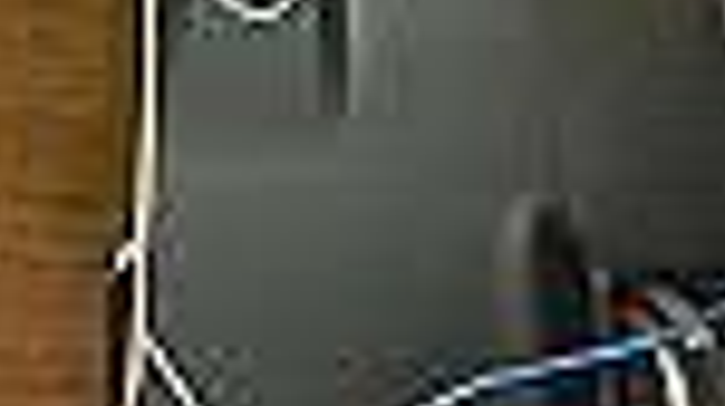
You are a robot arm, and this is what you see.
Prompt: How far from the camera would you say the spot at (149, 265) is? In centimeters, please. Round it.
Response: roughly 46 centimeters

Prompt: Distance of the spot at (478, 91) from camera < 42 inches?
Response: yes

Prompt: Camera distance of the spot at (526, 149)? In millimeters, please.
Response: roughly 503 millimeters

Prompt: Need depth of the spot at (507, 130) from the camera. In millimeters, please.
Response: roughly 503 millimeters

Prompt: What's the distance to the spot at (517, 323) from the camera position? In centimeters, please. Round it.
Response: roughly 47 centimeters

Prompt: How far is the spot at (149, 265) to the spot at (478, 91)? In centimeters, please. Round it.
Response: roughly 20 centimeters

